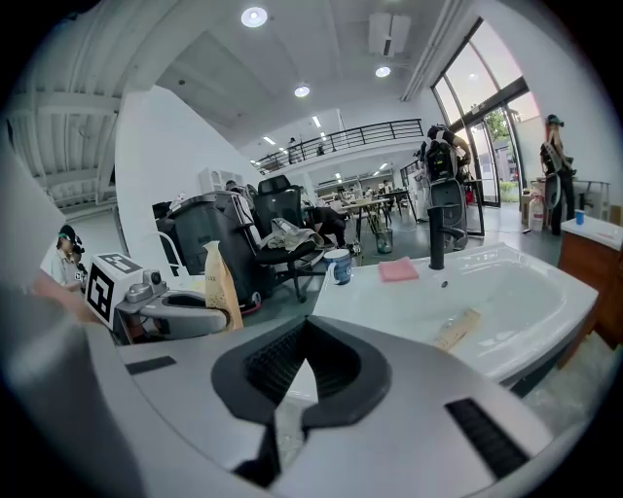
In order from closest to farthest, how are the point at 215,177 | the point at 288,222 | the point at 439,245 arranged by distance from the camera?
the point at 439,245 < the point at 288,222 < the point at 215,177

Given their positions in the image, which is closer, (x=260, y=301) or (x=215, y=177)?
(x=260, y=301)

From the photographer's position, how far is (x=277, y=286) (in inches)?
60.66

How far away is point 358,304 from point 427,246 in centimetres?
186.7

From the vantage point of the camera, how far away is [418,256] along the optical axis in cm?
142.0

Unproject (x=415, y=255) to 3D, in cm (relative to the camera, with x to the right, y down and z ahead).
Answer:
(118.4, 11.2, 146.2)

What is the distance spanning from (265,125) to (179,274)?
658.5 centimetres

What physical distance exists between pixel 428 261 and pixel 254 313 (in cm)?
123.3

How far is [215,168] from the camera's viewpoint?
8.125 ft

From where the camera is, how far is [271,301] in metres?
1.284

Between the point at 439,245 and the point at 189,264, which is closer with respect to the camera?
the point at 439,245

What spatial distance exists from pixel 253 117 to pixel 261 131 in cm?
67.5

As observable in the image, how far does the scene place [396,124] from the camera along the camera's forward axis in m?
4.231

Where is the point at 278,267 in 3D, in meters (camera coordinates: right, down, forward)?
(-0.377, 0.269, 1.724)

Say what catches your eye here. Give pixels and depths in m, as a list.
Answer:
- cup [339, 266]: 0.394 m

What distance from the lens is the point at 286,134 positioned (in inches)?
204.92

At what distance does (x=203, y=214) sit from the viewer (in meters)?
0.974

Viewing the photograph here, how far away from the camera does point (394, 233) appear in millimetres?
2390
